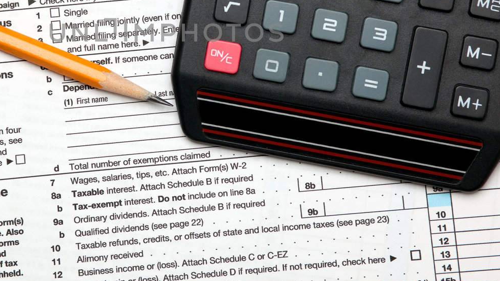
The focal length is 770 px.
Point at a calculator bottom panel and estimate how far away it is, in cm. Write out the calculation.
Location: (335, 137)
Endpoints: (199, 113), (472, 161)
Size in pixels = √((472 - 199)² + (161 - 113)²) = 277 px
Physical size ≈ 7.9 cm
Depth = focal length × physical size / size in pixels = 770 × 7.9 / 277 = 22.0 cm
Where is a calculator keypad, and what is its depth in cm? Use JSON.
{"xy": [370, 27], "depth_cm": 21.5}
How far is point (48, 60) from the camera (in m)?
0.23
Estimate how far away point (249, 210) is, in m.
0.23
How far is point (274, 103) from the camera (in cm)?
21.8
